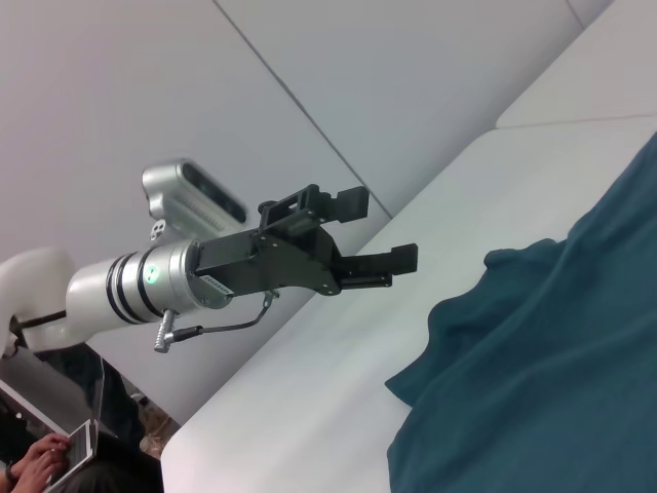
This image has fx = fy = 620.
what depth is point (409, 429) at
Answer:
Point (409, 429) sits about 17.4 in away.
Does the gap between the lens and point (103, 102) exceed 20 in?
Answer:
Yes
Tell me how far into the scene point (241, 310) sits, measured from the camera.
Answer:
Estimated at 33.3 in.
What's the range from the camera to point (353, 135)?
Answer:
That's 33.5 in.
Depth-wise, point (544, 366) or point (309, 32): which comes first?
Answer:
Point (544, 366), I think.
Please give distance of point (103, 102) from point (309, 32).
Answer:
About 10.6 in.
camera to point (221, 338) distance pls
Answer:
The camera is 33.2 in from point (221, 338).
